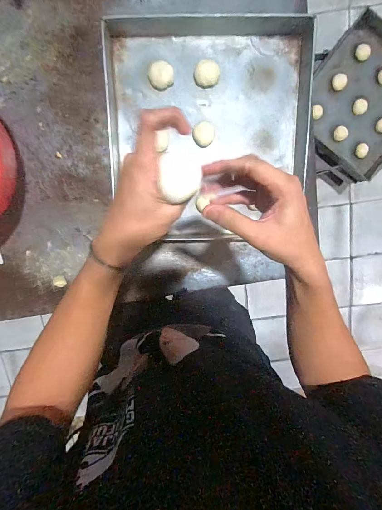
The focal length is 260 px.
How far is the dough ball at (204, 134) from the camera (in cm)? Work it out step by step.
Endpoints: (203, 121), (203, 148)
True size: about 6.4 cm
Size in pixels = 148 - 121 = 27 px
Distance = focal length * true size / size in pixels = 260 * 6.4 / 27 = 61.6 cm
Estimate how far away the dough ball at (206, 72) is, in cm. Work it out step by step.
Endpoints: (206, 59), (206, 88)
True size: about 6.5 cm
Size in pixels = 88 - 59 = 29 px
Distance = focal length * true size / size in pixels = 260 * 6.5 / 29 = 58.3 cm
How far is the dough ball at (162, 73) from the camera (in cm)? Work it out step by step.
Endpoints: (161, 60), (161, 91)
True size: about 7.1 cm
Size in pixels = 91 - 60 = 31 px
Distance = focal length * true size / size in pixels = 260 * 7.1 / 31 = 59.5 cm
